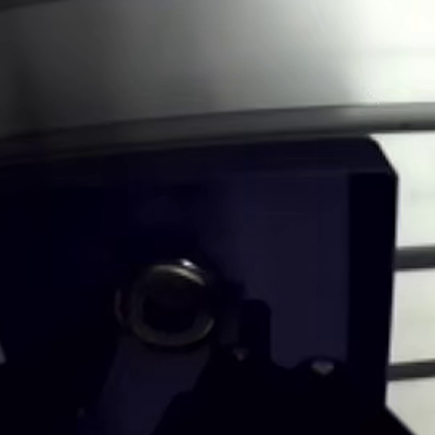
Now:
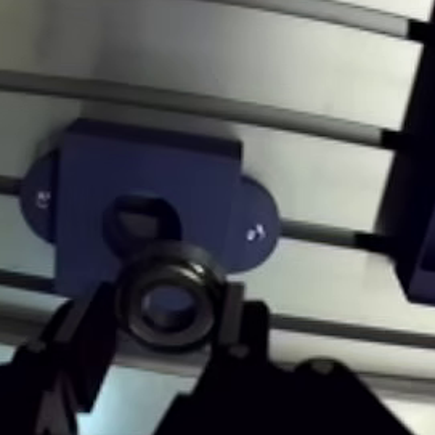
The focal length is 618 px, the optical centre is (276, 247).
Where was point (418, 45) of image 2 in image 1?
hidden
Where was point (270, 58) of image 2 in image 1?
out of view
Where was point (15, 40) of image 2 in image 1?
out of view
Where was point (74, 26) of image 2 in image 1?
out of view
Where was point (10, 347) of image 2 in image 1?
out of view
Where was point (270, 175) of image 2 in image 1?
out of view
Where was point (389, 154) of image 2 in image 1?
out of view
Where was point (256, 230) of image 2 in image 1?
out of view
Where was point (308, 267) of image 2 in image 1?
out of view
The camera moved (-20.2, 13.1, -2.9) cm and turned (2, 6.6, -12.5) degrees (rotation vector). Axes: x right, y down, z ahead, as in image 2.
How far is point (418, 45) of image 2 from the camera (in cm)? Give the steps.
In image 1: hidden, so can't triangulate
Depth by eye ~ 24.8 cm
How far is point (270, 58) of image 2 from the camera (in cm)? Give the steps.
In image 1: out of view, so can't triangulate
Depth by eye ~ 24.9 cm
